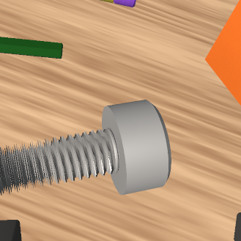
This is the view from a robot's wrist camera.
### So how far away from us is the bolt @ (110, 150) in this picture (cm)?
16.5 cm

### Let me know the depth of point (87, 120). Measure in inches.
7.8 in

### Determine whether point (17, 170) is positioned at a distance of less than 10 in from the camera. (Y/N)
Y

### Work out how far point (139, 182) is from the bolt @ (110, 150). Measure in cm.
1.7 cm

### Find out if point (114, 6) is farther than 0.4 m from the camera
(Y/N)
N

